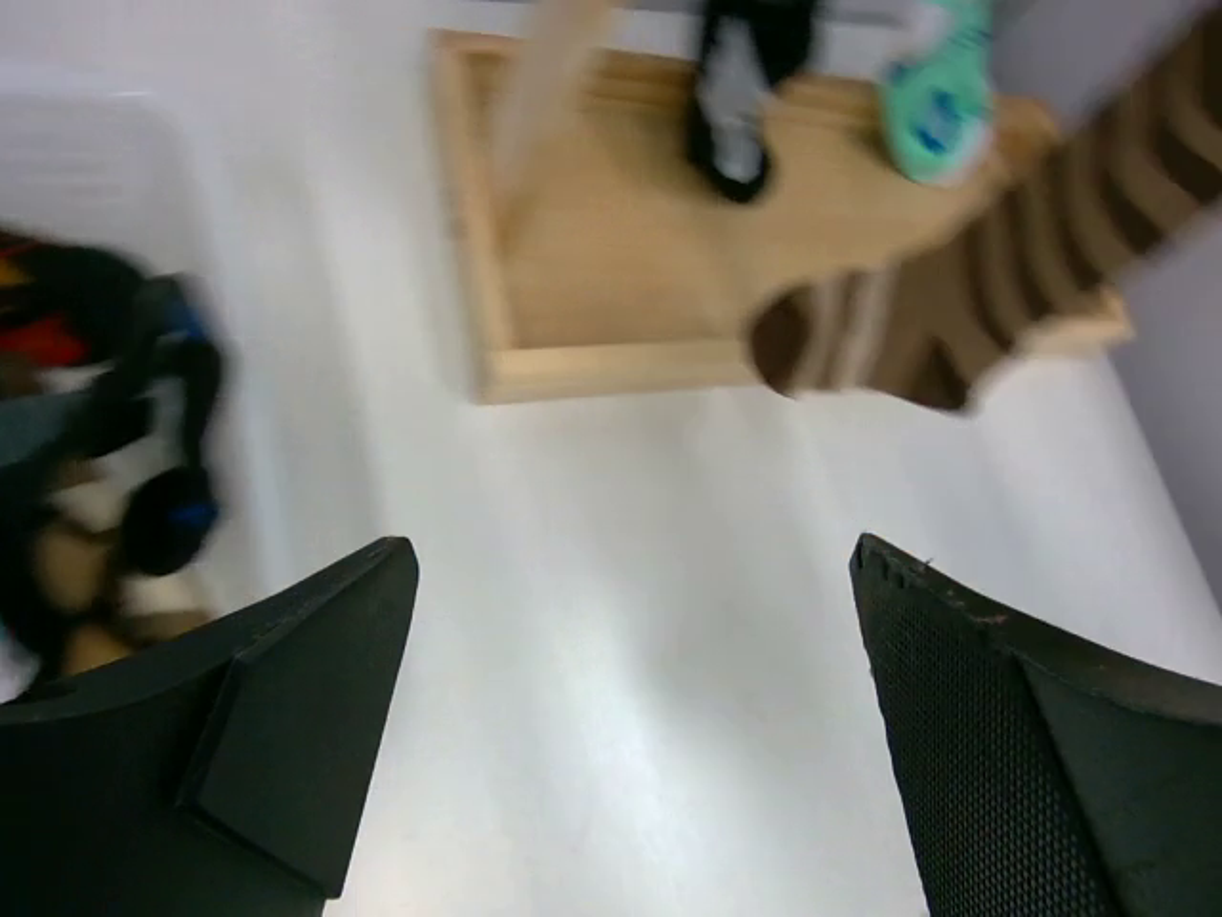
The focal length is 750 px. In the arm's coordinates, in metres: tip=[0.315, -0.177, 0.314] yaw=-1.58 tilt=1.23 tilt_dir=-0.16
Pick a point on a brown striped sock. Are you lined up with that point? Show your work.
Brown striped sock: pixel (913, 329)
Going straight down, the gripper lands at: (427, 656)
Offset right in the image ≈ 0.202 m
Offset up in the image ≈ 0.150 m
Image right, in the arm's axes = (cos(yaw), sin(yaw)) = (cos(-1.58), sin(-1.58)) = (-0.009, -1.000)
Image up, in the arm's axes = (-sin(yaw), cos(yaw)) = (1.000, -0.009)
Move = offset right × image right + offset up × image up = 0.202 × (-0.009, -1.000) + 0.150 × (1.000, -0.009) = (0.148, -0.203) m
New position = tip + move = (0.315, -0.177) + (0.148, -0.203) = (0.463, -0.380) m
Distance to move = √(0.148² + (-0.203)²) = 0.251 m
Lined up (within 0.02 m)? 0.251 ≥ 0.02, so no
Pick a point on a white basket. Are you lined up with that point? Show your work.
White basket: pixel (104, 167)
Going straight down, the gripper lands at: (427, 656)
Offset right in the image ≈ -0.183 m
Offset up in the image ≈ 0.221 m
Image right, in the arm's axes = (cos(yaw), sin(yaw)) = (cos(-1.58), sin(-1.58)) = (-0.009, -1.000)
Image up, in the arm's axes = (-sin(yaw), cos(yaw)) = (1.000, -0.009)
Move = offset right × image right + offset up × image up = -0.183 × (-0.009, -1.000) + 0.221 × (1.000, -0.009) = (0.223, 0.181) m
New position = tip + move = (0.315, -0.177) + (0.223, 0.181) = (0.538, 0.004) m
Distance to move = √(0.223² + 0.181²) = 0.287 m
Lined up (within 0.02 m)? 0.287 ≥ 0.02, so no
